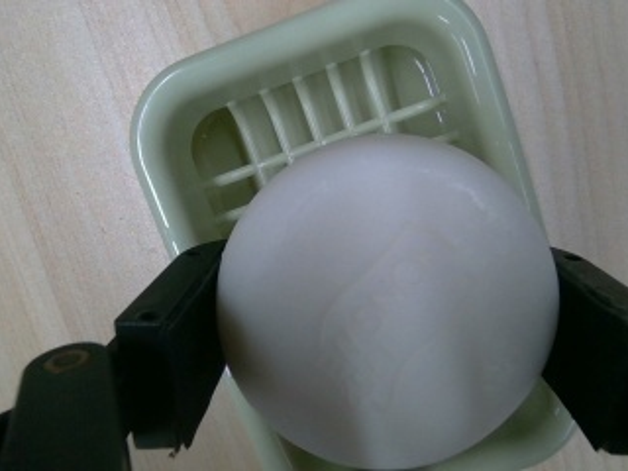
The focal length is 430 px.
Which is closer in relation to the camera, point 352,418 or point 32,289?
point 352,418

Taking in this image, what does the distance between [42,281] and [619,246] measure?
0.605ft

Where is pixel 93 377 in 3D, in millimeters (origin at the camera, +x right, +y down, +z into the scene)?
(-31, 20, 61)

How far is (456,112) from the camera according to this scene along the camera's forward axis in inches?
3.91

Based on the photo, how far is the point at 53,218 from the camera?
0.455 feet

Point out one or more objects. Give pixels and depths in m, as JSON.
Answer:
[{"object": "pale green plastic soap dish", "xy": [311, 67], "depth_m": 0.099}]

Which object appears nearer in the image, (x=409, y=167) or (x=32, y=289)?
(x=409, y=167)

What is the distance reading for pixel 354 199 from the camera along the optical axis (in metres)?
0.06

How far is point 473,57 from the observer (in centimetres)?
9.0

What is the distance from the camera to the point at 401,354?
0.07 meters

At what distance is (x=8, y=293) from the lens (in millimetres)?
144

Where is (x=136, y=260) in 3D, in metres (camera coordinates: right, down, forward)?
(-0.057, 0.008, 0.139)

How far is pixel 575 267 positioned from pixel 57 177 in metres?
0.14

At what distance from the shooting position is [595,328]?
0.225 ft

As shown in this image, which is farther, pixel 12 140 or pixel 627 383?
pixel 12 140

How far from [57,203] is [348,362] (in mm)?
115

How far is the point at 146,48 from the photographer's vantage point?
12.8 centimetres

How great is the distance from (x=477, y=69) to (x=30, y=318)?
15.4cm
